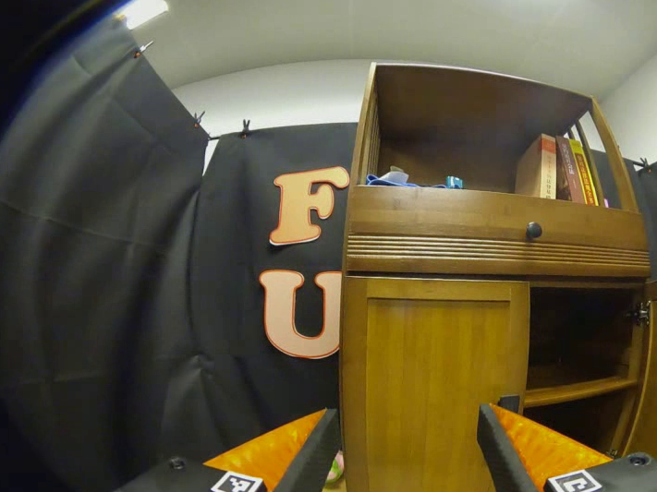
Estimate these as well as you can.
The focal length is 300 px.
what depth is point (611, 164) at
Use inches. The camera is 16.8 in from point (611, 164).
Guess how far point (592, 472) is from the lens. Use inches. Around 1.4 in.
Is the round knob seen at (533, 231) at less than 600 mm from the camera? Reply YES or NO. YES.
